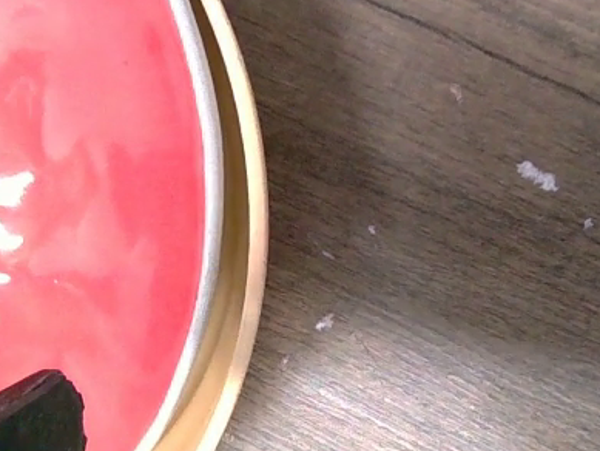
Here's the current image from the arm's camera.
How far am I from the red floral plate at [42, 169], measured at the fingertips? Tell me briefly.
The red floral plate at [42, 169] is located 92 mm from the end effector's fingertips.
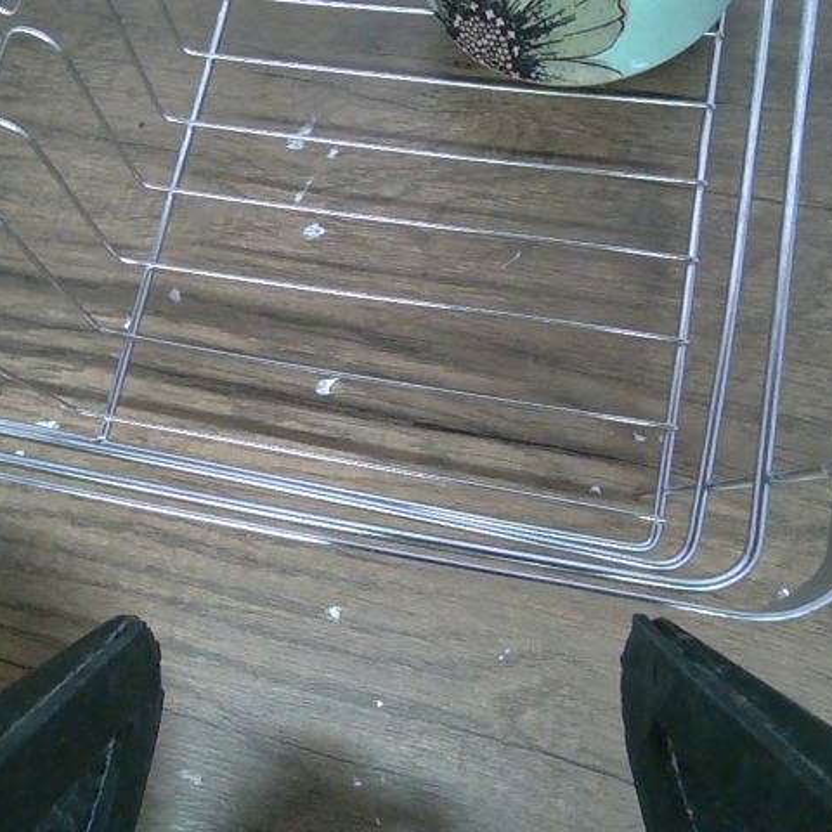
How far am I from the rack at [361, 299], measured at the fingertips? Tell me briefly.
The rack at [361, 299] is located 194 mm from the end effector's fingertips.
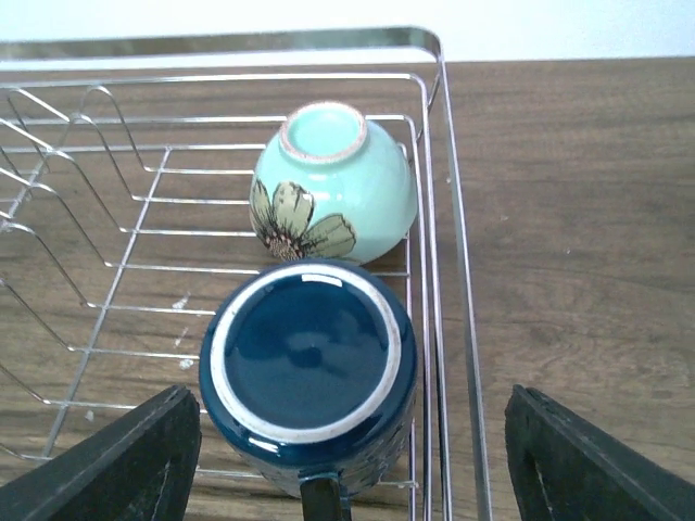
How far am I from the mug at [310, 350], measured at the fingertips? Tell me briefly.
The mug at [310, 350] is located 65 mm from the end effector's fingertips.
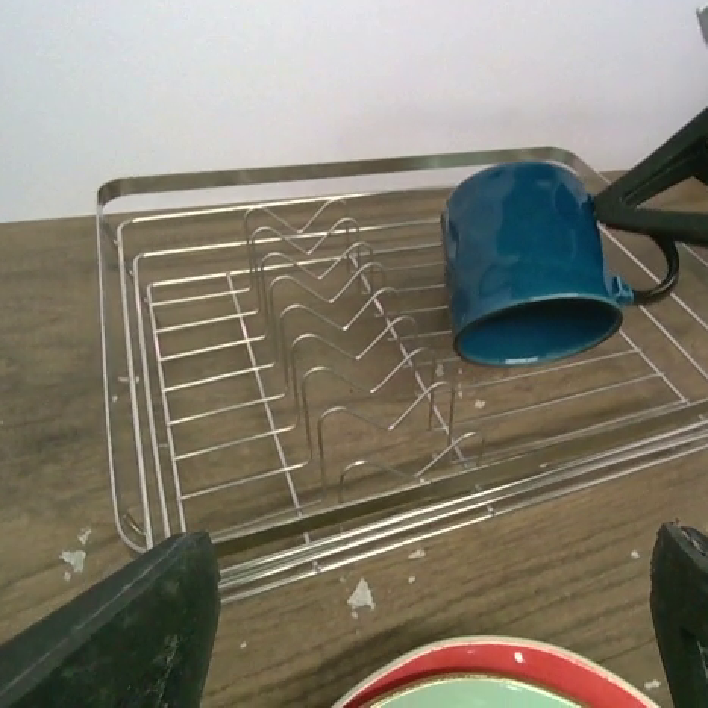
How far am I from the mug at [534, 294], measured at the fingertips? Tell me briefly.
The mug at [534, 294] is located 194 mm from the end effector's fingertips.
